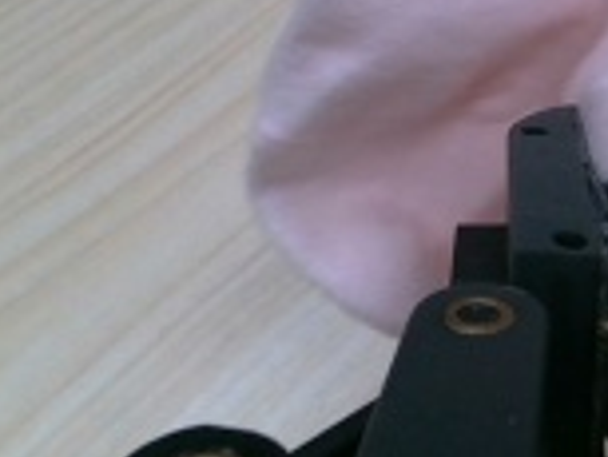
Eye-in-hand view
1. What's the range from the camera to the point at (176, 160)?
193 mm
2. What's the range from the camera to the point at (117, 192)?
192 mm
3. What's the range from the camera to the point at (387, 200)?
137 mm
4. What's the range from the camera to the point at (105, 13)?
222 mm
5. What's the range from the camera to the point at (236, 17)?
211 mm
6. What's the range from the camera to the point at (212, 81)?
202 mm
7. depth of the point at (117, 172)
195 mm
